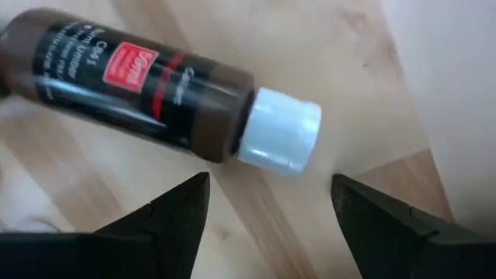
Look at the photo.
If the white cap at 278,132 were moved slightly leftward in the frame, would it get farther from the brown paint bottle at 140,77 in the image?
No
Taking x as the pixel column, increasing rightward, which object would argmax over x return: the white cap at 278,132 or the brown paint bottle at 140,77?
The white cap
